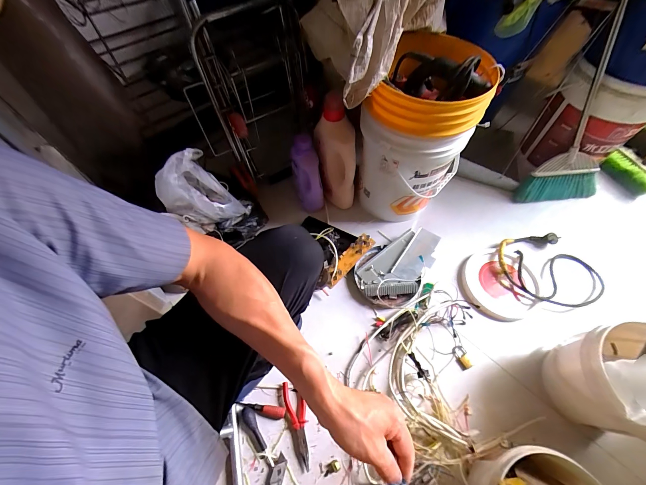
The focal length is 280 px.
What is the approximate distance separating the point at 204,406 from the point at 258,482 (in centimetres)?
39.7

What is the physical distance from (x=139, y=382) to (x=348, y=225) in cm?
82.3

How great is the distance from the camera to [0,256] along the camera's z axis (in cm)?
17.6

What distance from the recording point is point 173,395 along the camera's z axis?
0.373 meters

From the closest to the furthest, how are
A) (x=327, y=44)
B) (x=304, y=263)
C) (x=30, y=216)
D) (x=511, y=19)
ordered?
(x=30, y=216) → (x=304, y=263) → (x=327, y=44) → (x=511, y=19)

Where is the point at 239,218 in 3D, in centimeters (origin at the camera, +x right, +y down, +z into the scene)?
(-25.7, -7.3, 87.1)

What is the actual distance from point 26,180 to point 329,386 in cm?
32.3

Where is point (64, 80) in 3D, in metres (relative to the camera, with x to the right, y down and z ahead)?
(-0.638, -0.399, 0.698)

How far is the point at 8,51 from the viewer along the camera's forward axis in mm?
637

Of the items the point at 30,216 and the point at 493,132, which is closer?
the point at 30,216

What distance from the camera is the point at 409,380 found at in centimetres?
73.9

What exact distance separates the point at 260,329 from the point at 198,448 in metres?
0.187

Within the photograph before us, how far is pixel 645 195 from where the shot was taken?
42.23 inches

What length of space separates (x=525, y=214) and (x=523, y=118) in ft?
1.318

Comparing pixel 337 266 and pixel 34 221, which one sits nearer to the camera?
pixel 34 221

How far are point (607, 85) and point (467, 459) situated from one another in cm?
107.2

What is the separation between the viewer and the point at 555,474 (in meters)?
0.582

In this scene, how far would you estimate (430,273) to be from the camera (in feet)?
2.846

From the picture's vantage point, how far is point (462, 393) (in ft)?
2.353

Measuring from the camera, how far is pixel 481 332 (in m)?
0.820

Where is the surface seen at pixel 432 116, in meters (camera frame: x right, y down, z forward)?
(0.237, -0.275, 0.615)

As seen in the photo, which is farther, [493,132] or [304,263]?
[493,132]

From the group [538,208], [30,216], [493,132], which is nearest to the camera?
[30,216]
